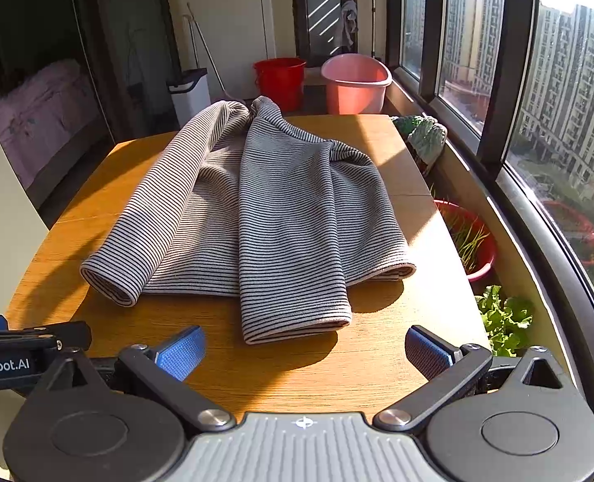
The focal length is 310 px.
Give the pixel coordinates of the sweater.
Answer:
[259,206]

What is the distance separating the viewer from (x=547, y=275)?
0.592 meters

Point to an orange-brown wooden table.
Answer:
(301, 371)

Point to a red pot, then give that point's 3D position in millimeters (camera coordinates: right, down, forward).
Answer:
[476,244], at (519, 4, 787)

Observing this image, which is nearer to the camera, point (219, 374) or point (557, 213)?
point (219, 374)

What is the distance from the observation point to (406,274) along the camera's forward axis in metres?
0.264

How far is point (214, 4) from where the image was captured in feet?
5.014

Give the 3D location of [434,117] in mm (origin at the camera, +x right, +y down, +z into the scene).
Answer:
(616, -572, 1221)

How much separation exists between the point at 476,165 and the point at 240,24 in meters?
1.709

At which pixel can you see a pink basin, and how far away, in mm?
[356,83], 1404 mm

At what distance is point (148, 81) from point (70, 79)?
0.564 meters

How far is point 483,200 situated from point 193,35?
6.409 ft

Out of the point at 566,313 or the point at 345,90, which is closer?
the point at 566,313

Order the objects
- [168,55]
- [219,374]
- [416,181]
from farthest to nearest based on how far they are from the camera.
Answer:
[168,55] → [416,181] → [219,374]

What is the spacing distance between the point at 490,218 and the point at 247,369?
876mm

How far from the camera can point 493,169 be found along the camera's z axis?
86.7 cm

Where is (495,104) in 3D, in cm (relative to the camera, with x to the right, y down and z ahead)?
(62.3, -44.3, 75.6)

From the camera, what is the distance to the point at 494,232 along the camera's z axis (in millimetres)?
783

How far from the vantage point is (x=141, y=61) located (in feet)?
5.239

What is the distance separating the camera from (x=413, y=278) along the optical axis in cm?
27.1

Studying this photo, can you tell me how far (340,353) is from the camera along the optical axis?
0.723 ft

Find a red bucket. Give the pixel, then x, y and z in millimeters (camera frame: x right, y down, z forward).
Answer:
(280, 79), at (-102, -979, 1677)

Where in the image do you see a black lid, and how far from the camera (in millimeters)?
(194, 77), 1507 millimeters
